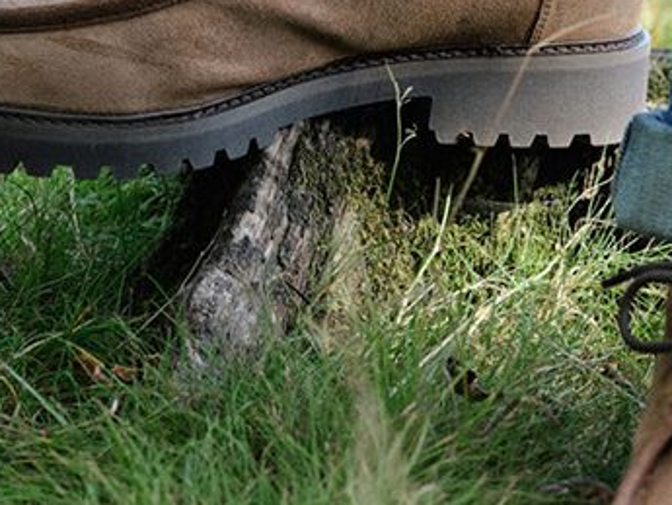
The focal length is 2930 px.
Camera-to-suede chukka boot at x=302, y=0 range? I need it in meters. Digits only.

1.135

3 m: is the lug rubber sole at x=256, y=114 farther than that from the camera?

No

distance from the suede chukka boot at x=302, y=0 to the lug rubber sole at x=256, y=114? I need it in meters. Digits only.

0.047

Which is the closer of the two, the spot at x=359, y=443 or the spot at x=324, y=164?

spot at x=359, y=443

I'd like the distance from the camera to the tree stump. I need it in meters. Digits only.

1.164

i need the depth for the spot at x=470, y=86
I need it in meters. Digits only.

1.178

